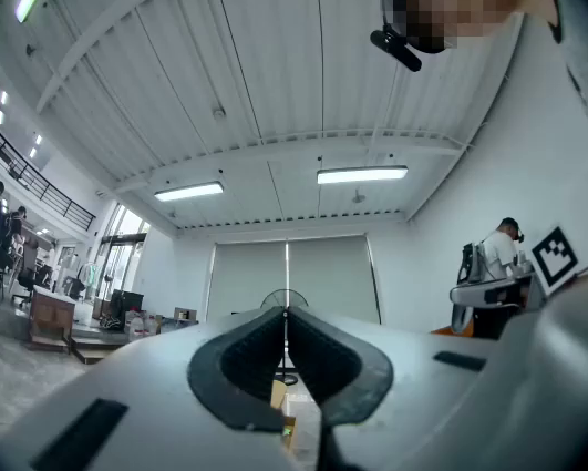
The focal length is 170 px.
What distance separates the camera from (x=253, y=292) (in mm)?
3267

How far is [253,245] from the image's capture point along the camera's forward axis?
12.163 feet

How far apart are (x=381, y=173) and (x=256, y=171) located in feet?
5.46

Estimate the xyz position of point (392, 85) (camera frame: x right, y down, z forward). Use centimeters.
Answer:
(101.2, -145.4, 116.1)

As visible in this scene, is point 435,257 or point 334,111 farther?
point 435,257

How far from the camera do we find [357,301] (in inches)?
120.09

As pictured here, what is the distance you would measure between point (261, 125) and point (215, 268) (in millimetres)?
3114

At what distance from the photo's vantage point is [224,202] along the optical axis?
2.85 metres

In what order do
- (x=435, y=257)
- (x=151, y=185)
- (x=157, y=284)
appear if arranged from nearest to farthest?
(x=151, y=185) → (x=435, y=257) → (x=157, y=284)

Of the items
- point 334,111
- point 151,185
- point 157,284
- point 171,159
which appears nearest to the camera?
point 334,111

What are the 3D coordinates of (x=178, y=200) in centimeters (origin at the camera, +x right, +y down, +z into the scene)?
(-216.9, -64.7, 268.7)

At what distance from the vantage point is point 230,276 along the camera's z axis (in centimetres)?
343.1

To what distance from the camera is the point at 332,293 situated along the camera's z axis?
316.2 cm

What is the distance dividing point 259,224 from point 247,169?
1.56m

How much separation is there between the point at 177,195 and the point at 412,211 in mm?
4297

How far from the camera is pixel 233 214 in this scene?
324.5 centimetres

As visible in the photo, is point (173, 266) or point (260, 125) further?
point (173, 266)

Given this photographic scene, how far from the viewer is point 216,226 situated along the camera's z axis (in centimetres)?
364.6

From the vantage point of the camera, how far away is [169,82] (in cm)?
97.3

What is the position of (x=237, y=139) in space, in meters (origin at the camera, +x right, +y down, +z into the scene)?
(-0.660, -1.138, 1.713)

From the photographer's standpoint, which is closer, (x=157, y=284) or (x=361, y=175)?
(x=361, y=175)

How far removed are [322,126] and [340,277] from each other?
2692mm

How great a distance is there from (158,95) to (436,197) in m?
4.37
